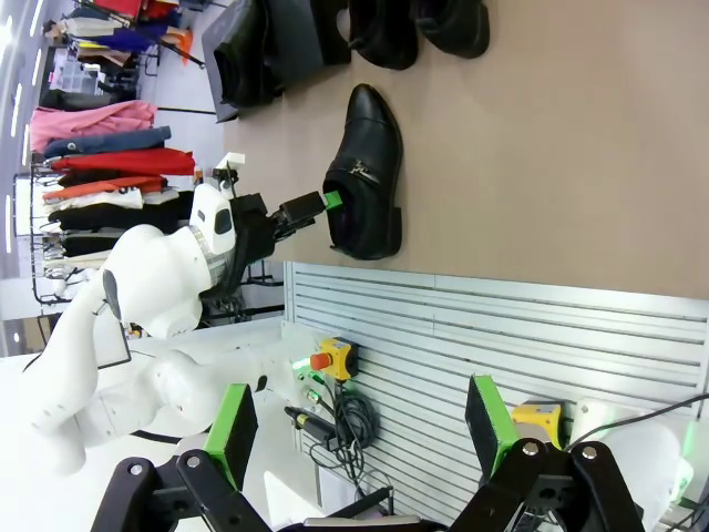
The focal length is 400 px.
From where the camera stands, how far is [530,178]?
1.421 feet

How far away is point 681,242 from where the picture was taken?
0.31 m

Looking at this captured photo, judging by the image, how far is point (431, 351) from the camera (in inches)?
29.50

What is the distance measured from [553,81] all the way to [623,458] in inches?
19.84

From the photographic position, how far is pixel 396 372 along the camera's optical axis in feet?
2.71

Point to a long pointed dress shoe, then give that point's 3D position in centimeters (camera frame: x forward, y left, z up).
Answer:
(363, 176), at (53.9, -1.4, 13.2)

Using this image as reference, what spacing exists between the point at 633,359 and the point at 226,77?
822 millimetres

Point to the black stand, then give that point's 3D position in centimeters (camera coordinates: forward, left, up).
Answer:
[304,44], at (61.3, 8.4, 39.2)

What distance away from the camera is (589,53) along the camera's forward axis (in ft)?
1.14

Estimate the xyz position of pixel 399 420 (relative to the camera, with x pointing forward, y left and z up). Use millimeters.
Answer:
(831, -99, -317)

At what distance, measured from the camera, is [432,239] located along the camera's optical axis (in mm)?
555

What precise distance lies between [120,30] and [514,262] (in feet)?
15.63

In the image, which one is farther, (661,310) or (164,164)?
(164,164)

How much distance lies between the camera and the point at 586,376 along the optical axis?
0.52 meters

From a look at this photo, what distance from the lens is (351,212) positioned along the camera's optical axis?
0.56 metres

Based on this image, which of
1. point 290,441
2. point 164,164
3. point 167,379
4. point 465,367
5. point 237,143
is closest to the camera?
point 465,367

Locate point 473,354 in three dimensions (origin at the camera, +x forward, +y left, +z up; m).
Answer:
(0.675, -0.210, -0.140)

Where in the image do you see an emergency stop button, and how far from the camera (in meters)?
(325, 361), 0.878 meters

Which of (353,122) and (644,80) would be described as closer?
(644,80)

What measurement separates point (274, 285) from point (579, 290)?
2.18 m
